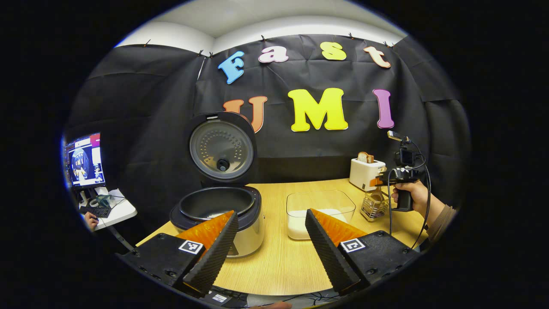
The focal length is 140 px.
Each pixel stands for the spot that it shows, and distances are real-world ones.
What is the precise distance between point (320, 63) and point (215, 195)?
0.977m

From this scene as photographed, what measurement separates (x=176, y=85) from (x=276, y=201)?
1.130m

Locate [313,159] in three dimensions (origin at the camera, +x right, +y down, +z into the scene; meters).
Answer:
(0.235, 0.020, 0.774)

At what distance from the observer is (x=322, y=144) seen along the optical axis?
74.4 cm

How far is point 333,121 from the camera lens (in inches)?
27.34

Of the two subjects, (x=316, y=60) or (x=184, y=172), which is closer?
(x=316, y=60)

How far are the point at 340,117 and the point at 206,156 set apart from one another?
2.293 feet

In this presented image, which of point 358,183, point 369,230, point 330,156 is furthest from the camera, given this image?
point 330,156

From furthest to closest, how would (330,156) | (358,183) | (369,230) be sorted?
(330,156)
(358,183)
(369,230)

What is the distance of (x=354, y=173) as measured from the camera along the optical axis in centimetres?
64.4

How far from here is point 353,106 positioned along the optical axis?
0.635 m

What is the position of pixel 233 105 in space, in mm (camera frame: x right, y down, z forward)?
(-281, -403, 865)

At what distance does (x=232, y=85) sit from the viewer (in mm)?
858

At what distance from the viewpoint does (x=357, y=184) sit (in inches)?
23.57

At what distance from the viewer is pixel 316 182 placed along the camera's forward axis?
787 mm

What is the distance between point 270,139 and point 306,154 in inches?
9.51

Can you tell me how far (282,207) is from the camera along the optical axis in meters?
0.517

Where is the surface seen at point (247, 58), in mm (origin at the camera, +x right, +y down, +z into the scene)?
(-206, -866, 785)

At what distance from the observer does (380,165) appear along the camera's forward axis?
48.3 centimetres

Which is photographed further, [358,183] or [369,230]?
[358,183]

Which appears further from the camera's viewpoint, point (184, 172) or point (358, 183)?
point (184, 172)

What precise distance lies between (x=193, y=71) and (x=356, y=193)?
1.513 m

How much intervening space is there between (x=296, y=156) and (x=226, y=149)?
19.42 inches
